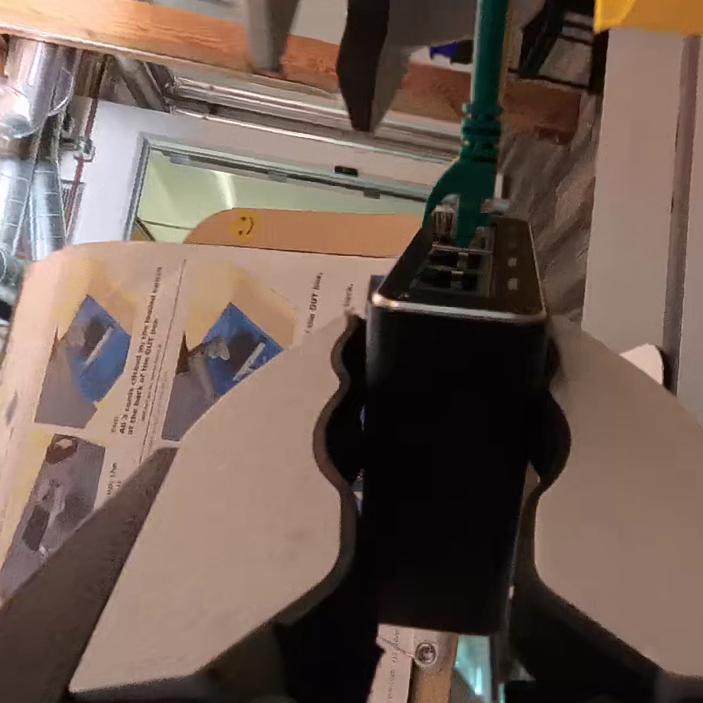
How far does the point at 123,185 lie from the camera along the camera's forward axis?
167.79 inches

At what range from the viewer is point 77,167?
4.224m

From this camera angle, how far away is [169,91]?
4.862 m

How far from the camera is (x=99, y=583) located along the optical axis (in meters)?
0.077

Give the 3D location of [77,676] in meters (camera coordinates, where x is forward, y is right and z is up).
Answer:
(0.068, -0.026, -0.032)

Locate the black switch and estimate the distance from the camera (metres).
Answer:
(449, 472), 0.104 metres

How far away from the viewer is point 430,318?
0.096 meters

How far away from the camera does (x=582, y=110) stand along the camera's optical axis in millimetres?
2948

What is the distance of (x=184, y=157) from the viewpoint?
174.83 inches

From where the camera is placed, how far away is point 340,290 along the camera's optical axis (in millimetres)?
434
